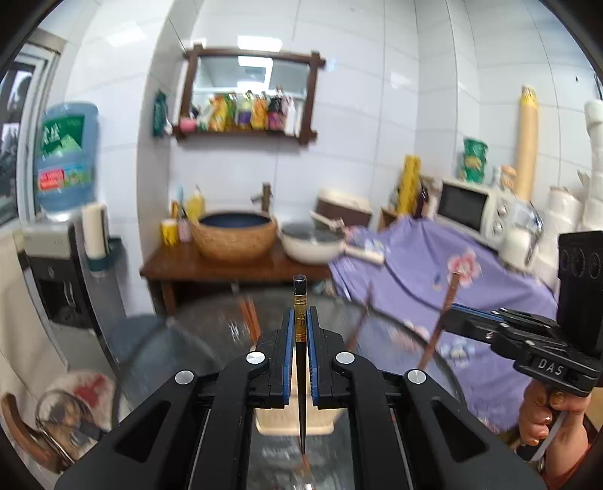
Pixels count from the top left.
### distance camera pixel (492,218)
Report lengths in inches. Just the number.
28.2

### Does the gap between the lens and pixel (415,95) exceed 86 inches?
no

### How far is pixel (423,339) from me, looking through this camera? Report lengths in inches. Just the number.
22.6

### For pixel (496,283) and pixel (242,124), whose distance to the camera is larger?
pixel (242,124)

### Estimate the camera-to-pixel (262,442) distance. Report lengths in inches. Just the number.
11.3

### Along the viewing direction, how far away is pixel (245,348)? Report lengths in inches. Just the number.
19.8

